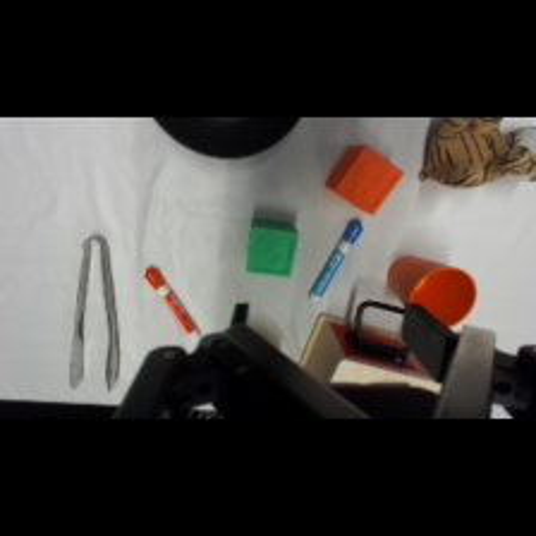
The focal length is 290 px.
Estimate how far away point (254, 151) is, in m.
0.295
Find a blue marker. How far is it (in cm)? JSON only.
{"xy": [336, 257], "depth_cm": 38.6}
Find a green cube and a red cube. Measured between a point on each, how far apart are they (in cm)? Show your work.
Green cube: at (273, 245), depth ≈ 34.1 cm
Red cube: at (364, 178), depth ≈ 31.7 cm
Difference in the image plane ≈ 12.2 cm
Depth difference = 34.1 − 31.7 = 2.4 cm
Total distance = √(difference in the image plane² + depth difference²) = √(12.2² + 2.4²) = 12.4 cm
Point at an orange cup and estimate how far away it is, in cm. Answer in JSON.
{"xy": [434, 290], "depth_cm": 39.1}
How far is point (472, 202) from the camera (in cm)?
38.2
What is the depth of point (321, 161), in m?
0.357
